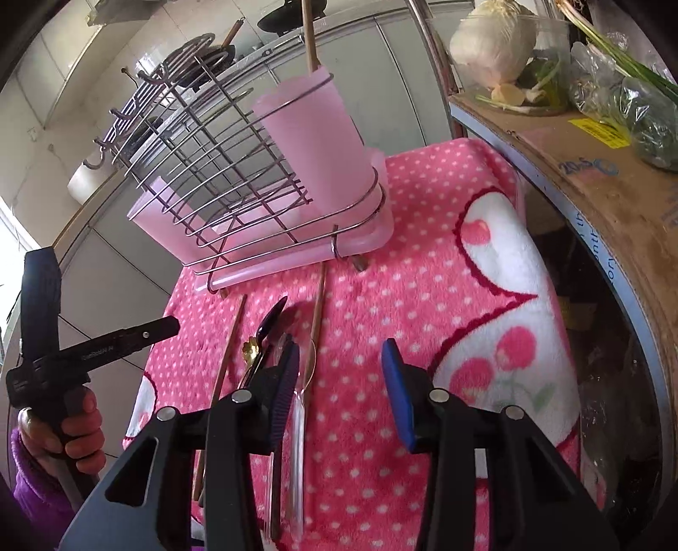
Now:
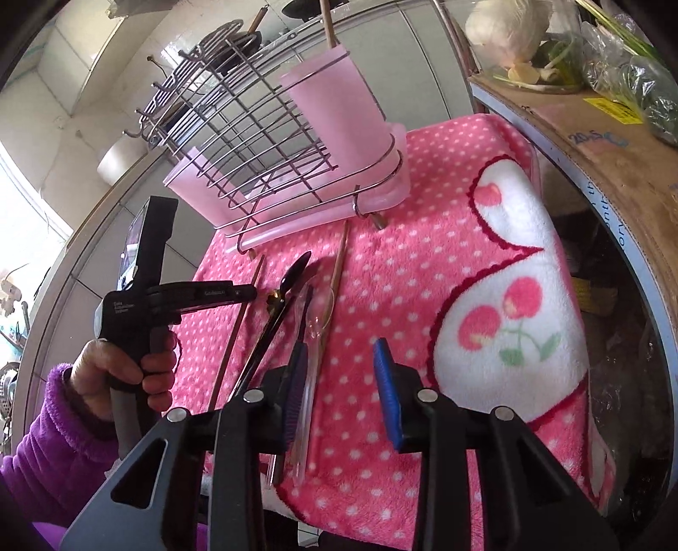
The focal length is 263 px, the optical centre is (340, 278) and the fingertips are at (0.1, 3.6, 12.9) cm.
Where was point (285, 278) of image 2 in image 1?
[262, 326]
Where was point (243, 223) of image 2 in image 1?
[213, 261]
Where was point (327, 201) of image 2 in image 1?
[304, 241]
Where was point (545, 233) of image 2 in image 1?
[539, 277]
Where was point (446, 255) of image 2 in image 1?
[434, 303]
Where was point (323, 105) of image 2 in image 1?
[301, 137]
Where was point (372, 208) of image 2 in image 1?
[353, 251]
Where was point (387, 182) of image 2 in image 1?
[369, 223]
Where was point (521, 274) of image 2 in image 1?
[515, 323]
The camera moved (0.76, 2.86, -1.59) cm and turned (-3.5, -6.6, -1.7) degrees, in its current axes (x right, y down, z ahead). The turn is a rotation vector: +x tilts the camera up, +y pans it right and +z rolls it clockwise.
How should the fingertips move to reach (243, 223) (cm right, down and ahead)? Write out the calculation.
In image 1: (213, 261)
Lens distortion: too large to triangulate
Depth ≈ 33.0 cm
Right of the camera ≈ -13.0 cm
Down from the camera ≈ -7.4 cm
From the fingertips = (right, down, depth) - fingertips = (-13.0, -7.4, 33.0) - (0.1, 3.6, 12.9) = (-13.1, -11.0, 20.1) cm
If I closed now, would that point be between the fingertips? no
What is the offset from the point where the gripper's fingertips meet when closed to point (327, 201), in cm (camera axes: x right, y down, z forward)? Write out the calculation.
In image 1: (304, 241)
Lens distortion: too large to triangulate
Depth ≈ 25.3 cm
Right of the camera ≈ -1.2 cm
Down from the camera ≈ -7.7 cm
From the fingertips = (right, down, depth) - fingertips = (-1.2, -7.7, 25.3) - (0.1, 3.6, 12.9) = (-1.3, -11.3, 12.4) cm
If I closed now, would that point be between the fingertips? no
